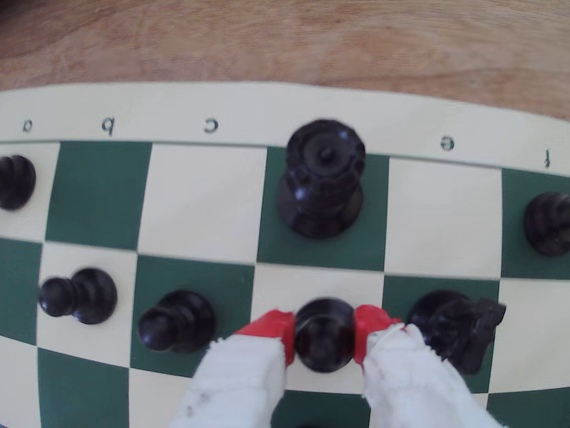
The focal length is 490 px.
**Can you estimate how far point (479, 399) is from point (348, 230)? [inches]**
2.7 inches

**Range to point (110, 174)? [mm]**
152 millimetres

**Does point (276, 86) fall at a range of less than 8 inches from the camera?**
yes

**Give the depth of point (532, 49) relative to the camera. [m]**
0.154 metres

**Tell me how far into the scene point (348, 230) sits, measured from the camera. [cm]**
14.4 centimetres

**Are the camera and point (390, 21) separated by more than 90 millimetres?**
yes

